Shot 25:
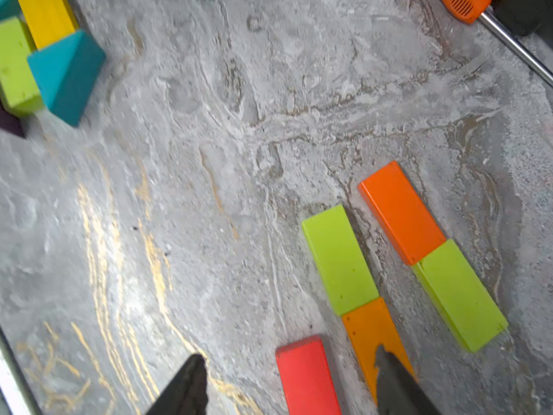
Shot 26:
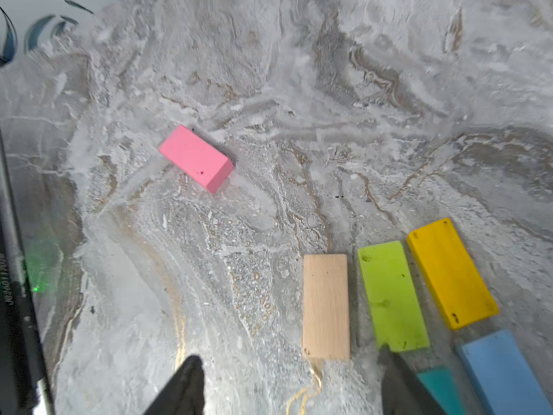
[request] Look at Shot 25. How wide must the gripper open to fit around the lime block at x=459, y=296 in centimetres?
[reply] 3.3
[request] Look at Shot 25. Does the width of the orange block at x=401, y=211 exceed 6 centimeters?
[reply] no
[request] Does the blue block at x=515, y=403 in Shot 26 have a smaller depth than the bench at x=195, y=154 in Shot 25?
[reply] yes
